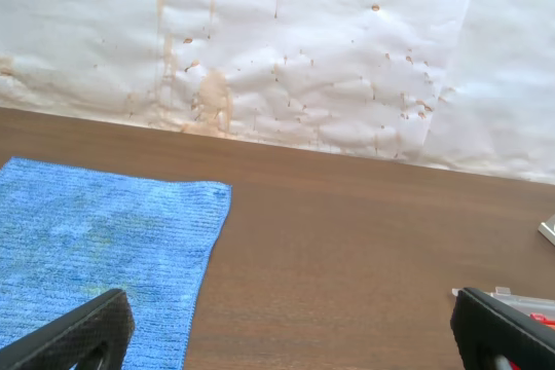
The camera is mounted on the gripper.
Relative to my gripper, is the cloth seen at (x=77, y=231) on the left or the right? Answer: left
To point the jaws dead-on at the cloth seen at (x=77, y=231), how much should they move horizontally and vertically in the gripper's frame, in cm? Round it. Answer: left by 23 centimeters and down by 13 centimeters
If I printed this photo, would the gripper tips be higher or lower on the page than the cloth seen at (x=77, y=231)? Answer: lower
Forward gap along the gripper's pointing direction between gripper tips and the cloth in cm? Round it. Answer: 21 centimeters
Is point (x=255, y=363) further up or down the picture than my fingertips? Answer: down
